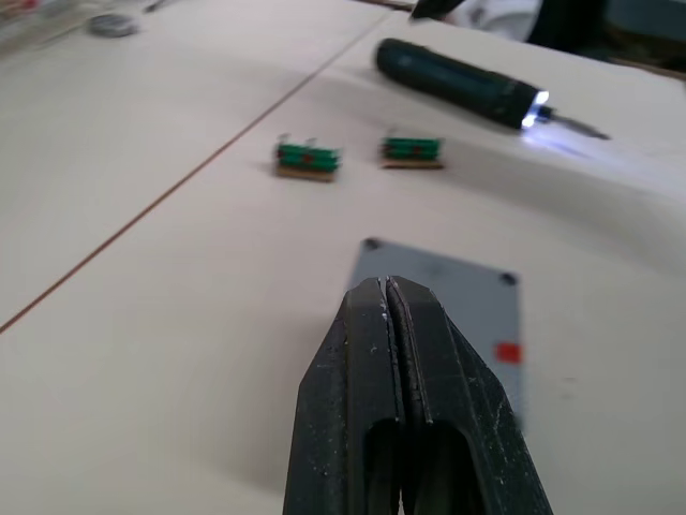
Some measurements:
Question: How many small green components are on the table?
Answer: Two

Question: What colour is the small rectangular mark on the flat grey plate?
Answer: Red

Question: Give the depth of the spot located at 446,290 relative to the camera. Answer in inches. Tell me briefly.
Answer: 7.0 inches.

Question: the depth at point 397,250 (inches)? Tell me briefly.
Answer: 7.5 inches from the camera.

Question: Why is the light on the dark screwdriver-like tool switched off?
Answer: It isn't off; it's lit.

